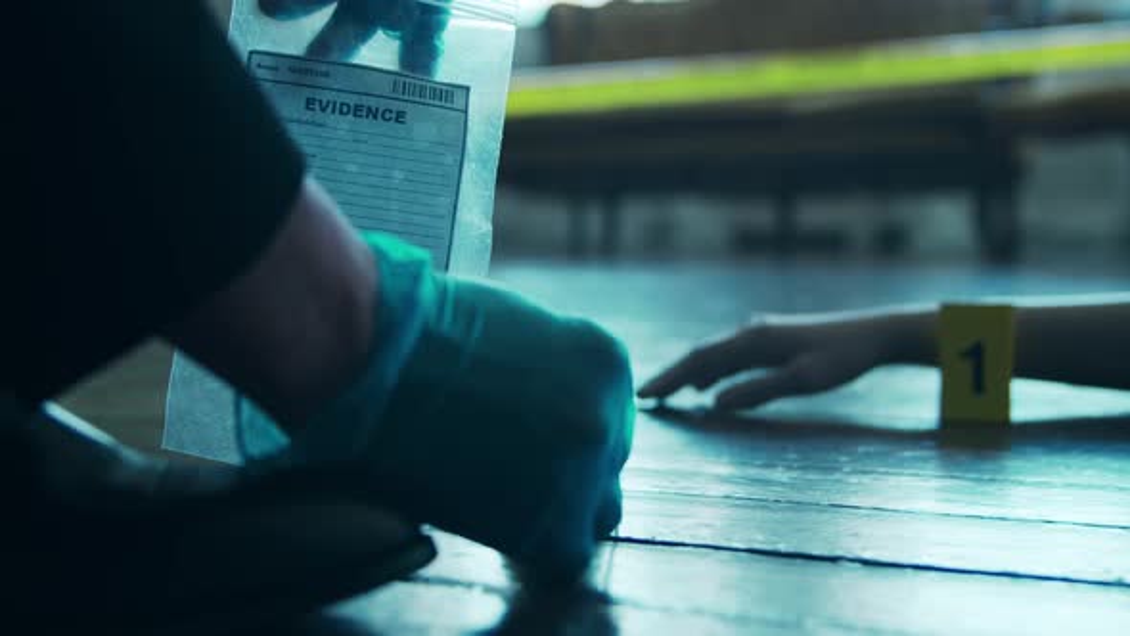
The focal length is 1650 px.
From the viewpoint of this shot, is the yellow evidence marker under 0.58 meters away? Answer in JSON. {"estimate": false}
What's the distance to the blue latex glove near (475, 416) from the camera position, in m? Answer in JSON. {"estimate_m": 0.71}
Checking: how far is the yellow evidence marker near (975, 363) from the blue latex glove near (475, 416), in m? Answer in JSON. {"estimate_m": 0.56}
